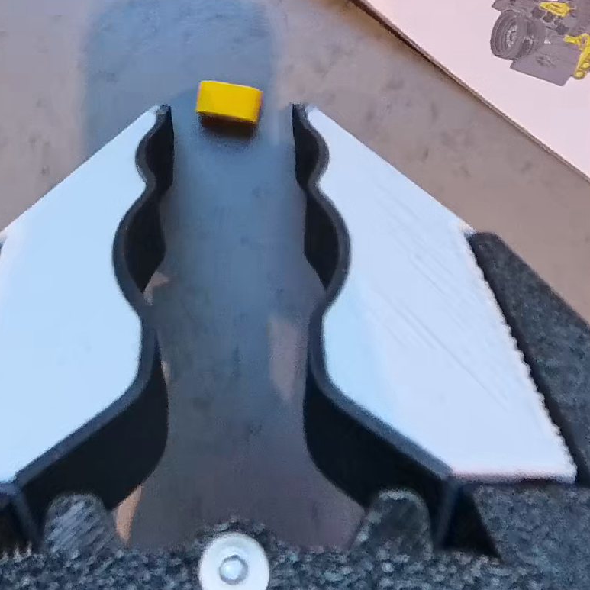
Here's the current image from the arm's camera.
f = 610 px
is the camera less than 10 inches away from point <566, 5>
yep
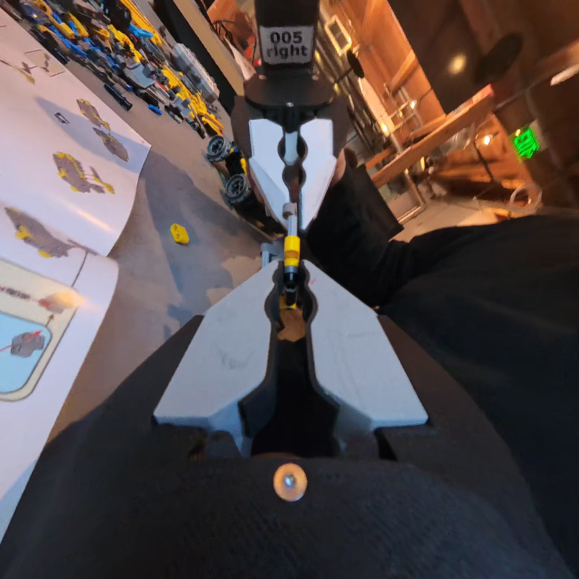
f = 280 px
is the camera less than 90 inches away from point <428, 50>
nope
